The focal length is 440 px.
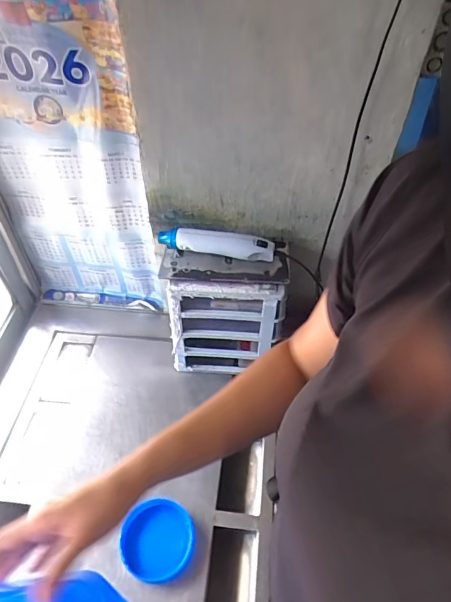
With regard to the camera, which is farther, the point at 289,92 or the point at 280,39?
the point at 289,92

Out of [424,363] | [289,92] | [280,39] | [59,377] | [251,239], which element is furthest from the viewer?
[59,377]

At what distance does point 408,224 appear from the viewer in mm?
260

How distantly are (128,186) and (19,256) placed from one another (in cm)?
33.8

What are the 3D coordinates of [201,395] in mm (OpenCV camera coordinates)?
(-52, 202, 929)

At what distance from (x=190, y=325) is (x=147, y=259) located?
0.730 feet

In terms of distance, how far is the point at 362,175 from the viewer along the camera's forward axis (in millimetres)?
747

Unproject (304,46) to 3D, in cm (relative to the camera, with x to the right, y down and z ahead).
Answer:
(11.8, -37.8, 64.6)

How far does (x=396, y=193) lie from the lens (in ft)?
0.886

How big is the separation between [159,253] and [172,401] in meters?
0.314

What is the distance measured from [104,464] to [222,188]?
56.3 cm

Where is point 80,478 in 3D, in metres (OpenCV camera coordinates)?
(-0.270, 0.330, 0.810)

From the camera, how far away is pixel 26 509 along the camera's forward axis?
2.550ft

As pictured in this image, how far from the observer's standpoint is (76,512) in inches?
14.43

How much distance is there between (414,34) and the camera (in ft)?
1.944

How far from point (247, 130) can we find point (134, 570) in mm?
728

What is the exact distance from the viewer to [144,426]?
0.880 meters

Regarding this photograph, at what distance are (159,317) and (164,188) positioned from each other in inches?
14.20

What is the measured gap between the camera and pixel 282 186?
787mm

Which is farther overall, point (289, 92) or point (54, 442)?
point (54, 442)

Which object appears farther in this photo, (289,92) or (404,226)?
(289,92)

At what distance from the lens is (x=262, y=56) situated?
1.968 feet

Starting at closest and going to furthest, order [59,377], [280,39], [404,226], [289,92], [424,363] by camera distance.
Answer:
[424,363]
[404,226]
[280,39]
[289,92]
[59,377]
